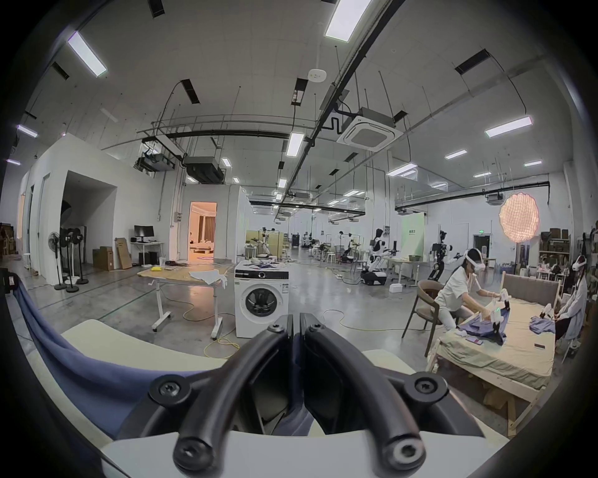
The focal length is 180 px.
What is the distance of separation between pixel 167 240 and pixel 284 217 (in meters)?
5.27

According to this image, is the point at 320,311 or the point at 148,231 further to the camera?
the point at 148,231

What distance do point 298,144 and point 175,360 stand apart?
4.37 meters

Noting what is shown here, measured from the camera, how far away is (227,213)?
640.0cm

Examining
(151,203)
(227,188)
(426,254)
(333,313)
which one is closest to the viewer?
(333,313)

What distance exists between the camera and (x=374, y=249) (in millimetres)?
4593

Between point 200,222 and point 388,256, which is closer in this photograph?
point 388,256

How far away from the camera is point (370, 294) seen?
372.0 cm

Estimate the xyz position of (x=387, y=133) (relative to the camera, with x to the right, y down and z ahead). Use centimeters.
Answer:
(171.4, -205.1, 276.0)

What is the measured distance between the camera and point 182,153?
13.529 feet

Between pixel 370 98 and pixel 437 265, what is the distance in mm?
4810

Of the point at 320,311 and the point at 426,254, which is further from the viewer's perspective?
the point at 426,254

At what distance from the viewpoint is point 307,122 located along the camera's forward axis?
17.559 feet

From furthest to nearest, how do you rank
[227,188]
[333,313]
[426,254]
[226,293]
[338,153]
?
[338,153], [227,188], [426,254], [226,293], [333,313]

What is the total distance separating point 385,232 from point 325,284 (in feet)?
12.51

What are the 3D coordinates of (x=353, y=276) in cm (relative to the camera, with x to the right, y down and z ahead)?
(182.5, 122.7, 564.1)

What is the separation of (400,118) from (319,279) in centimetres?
589.7

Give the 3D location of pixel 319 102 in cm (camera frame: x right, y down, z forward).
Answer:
(61.8, -419.8, 433.9)

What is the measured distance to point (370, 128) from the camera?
2.70 metres

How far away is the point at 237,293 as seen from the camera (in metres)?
1.77

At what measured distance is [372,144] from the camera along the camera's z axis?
3256 mm

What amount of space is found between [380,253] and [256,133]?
14.952 feet

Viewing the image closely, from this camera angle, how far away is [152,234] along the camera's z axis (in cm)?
457.6
